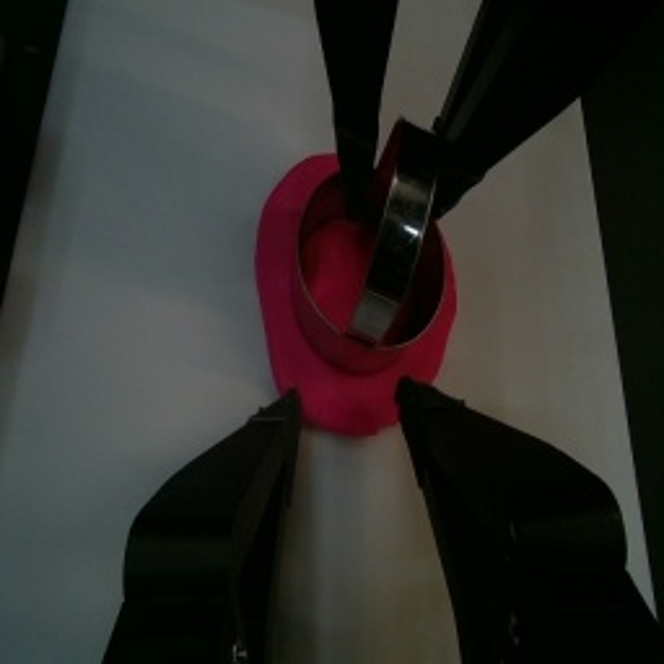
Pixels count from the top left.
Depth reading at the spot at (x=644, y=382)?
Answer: Around 22.1 cm.
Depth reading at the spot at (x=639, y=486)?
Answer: Around 20.4 cm.
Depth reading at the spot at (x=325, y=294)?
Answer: Around 17.0 cm.
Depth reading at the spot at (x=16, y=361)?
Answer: Around 14.4 cm.
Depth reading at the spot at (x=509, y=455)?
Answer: Around 8.7 cm.
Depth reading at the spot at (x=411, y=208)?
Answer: Around 11.5 cm.
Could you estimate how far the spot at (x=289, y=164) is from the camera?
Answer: Around 18.9 cm.
